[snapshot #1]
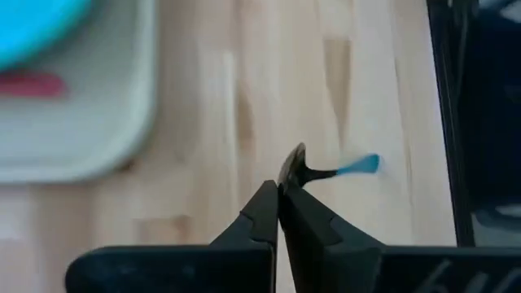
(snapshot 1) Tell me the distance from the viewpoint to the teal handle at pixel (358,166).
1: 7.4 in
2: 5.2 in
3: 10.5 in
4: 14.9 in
3: 10.5 in
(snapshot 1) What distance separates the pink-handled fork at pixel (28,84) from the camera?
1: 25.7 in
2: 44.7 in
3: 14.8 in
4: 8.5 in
4: 8.5 in
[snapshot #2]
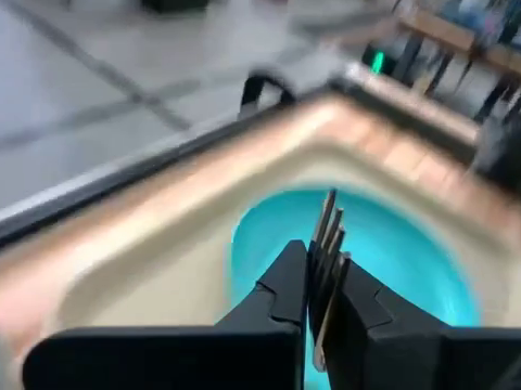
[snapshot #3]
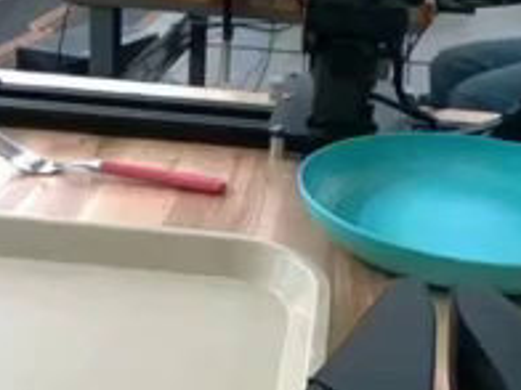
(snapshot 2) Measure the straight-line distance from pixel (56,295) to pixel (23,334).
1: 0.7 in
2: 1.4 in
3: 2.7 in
2: 1.4 in
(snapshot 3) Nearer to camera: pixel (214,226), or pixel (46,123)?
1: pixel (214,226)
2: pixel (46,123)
1: pixel (214,226)
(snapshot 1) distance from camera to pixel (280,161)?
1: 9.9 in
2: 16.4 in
1: 9.9 in
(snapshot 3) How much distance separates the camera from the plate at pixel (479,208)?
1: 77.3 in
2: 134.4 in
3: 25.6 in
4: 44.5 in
3: 25.6 in
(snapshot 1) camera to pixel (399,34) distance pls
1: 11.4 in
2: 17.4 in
1: 11.4 in
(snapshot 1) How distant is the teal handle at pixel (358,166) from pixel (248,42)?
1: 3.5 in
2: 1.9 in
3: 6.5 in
3: 6.5 in
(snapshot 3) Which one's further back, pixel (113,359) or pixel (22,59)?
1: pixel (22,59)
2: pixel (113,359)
1: pixel (22,59)
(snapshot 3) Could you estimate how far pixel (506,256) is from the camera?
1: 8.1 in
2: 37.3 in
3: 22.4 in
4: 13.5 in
3: 22.4 in
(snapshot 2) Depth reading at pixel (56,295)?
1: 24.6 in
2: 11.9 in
2: 11.9 in
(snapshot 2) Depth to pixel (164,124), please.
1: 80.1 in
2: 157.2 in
1: 80.1 in
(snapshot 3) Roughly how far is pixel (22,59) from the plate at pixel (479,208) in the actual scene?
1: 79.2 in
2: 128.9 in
1: 79.2 in
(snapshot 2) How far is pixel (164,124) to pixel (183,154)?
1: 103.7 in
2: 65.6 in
2: 65.6 in
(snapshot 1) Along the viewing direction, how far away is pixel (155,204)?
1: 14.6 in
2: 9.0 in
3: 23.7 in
2: 9.0 in
